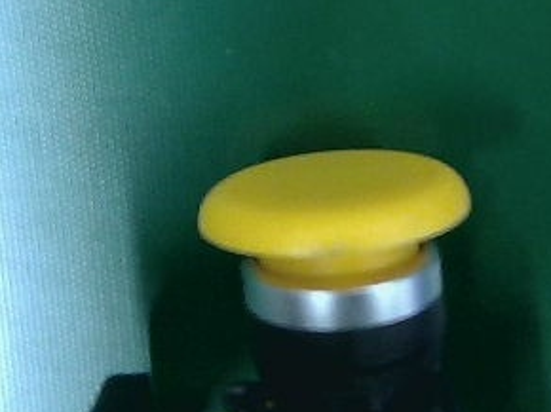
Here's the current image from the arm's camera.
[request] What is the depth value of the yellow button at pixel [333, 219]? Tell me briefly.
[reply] 12.6 cm.
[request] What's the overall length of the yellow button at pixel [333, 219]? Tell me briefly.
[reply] 4.0 cm, roughly.
